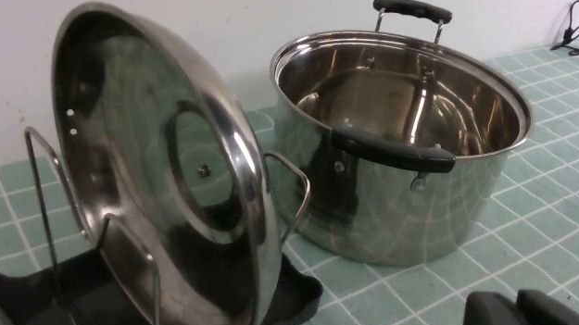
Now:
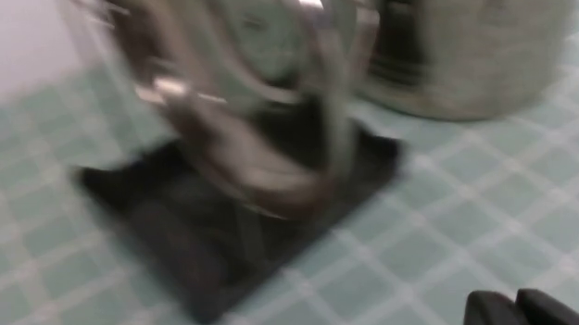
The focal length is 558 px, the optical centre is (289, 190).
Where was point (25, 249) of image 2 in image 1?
out of view
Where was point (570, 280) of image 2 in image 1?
out of view
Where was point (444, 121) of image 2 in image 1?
[363, 264]
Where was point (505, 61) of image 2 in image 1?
[423, 225]
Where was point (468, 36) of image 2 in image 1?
[393, 198]
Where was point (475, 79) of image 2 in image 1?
[395, 235]
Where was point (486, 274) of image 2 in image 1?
out of view
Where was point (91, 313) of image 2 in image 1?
out of view
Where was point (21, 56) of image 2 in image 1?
out of view
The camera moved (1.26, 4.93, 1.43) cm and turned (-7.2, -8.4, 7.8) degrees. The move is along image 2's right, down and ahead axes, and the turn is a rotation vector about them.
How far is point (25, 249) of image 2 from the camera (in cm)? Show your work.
Same point in image 1: out of view, so can't triangulate
Depth ≈ 45.2 cm
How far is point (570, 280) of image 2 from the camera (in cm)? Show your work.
Same point in image 1: out of view, so can't triangulate
Depth ≈ 36.1 cm
